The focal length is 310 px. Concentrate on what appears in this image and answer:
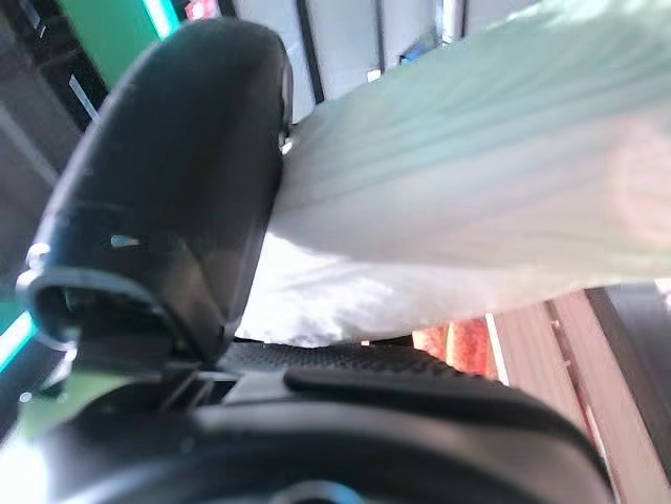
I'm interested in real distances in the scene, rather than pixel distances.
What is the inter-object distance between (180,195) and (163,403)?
0.111 ft

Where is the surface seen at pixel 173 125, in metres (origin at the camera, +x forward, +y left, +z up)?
(0.058, 0.025, 0.023)

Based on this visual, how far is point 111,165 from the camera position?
0.05 m

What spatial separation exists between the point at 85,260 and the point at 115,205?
0.01 meters

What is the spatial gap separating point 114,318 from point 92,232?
0.01 m

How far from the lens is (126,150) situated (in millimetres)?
55

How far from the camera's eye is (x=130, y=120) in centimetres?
5.7

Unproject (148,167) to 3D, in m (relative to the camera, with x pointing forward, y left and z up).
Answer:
(0.054, 0.028, 0.014)

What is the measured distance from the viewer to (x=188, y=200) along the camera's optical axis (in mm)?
54

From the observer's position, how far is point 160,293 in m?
0.05

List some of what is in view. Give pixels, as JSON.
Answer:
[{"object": "pale cabbage", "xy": [472, 177]}]

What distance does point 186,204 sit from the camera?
0.05 m

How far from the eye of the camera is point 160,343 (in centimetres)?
5.2

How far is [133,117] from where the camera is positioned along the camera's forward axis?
0.06 metres
